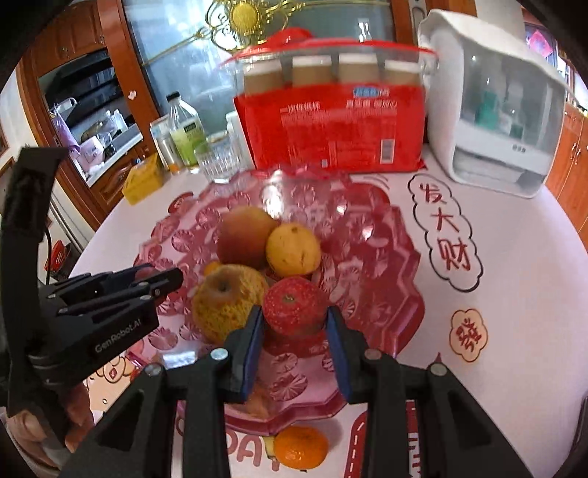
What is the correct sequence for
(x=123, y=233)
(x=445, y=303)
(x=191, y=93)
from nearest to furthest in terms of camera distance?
(x=445, y=303) < (x=123, y=233) < (x=191, y=93)

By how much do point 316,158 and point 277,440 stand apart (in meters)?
0.344

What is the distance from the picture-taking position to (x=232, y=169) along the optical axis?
36.6cm

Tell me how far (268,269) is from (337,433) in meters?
0.176

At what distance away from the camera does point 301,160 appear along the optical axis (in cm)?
32.1

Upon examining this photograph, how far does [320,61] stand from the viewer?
21.6cm

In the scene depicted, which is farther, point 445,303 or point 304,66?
point 304,66

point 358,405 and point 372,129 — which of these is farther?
point 372,129

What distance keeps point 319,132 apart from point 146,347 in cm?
32.6

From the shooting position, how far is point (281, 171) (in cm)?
26.0

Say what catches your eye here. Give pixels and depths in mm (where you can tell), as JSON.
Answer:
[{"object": "small orange", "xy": [301, 446], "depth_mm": 110}, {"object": "yellow-brown apple", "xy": [228, 297], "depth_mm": 161}, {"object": "pink glass fruit bowl", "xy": [397, 257]}, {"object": "bright red apple", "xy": [294, 305], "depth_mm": 107}]

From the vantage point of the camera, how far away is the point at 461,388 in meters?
0.052

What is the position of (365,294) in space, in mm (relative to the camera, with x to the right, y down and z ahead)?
(58, 34, 176)

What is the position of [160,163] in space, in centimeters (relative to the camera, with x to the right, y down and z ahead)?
(-37.6, -25.1, 50.8)

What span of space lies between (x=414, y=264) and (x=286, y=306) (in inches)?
3.93

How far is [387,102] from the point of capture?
0.778ft

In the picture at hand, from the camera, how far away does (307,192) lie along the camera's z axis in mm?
255

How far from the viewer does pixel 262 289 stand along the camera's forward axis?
0.169m
